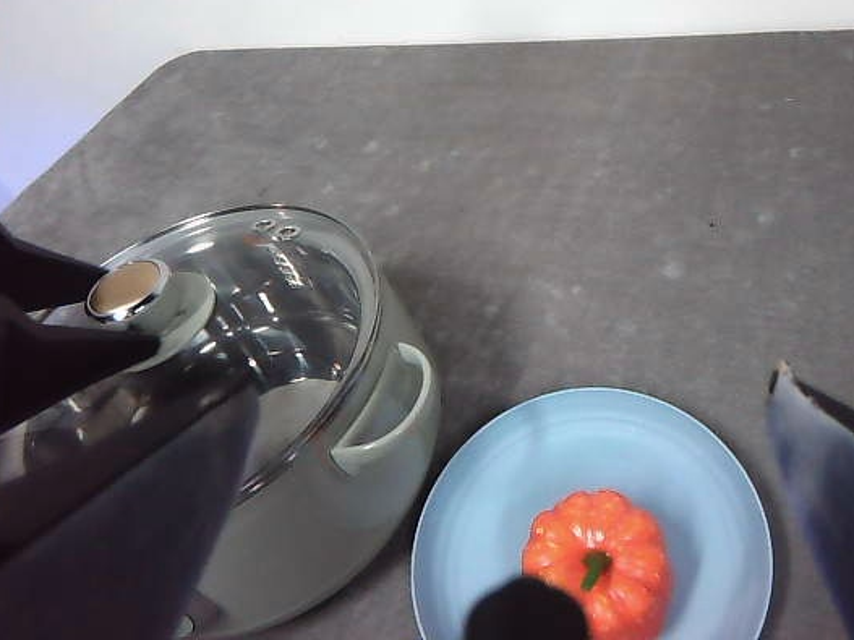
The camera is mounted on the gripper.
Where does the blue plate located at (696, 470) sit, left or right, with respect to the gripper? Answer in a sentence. I'm going with right.
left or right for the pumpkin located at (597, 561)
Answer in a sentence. I'd say right.
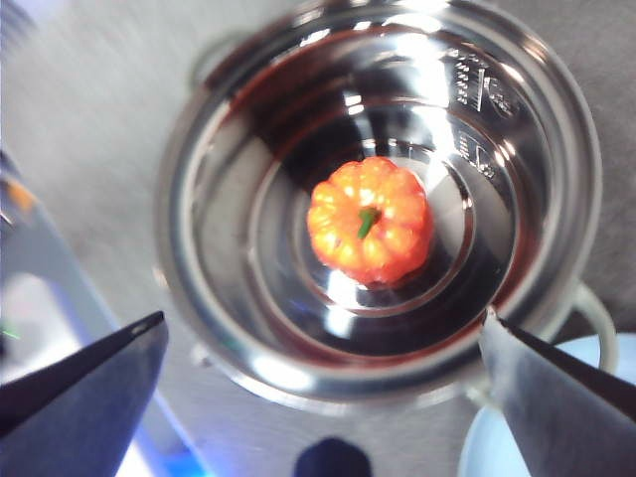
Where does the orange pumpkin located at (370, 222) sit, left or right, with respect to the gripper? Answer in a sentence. I'm going with right.
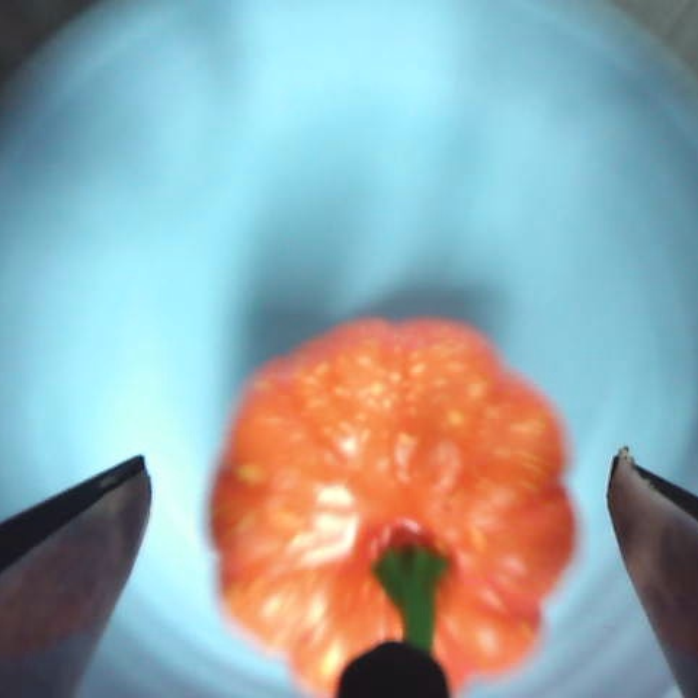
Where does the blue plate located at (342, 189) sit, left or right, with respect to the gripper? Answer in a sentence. I'm going with left.
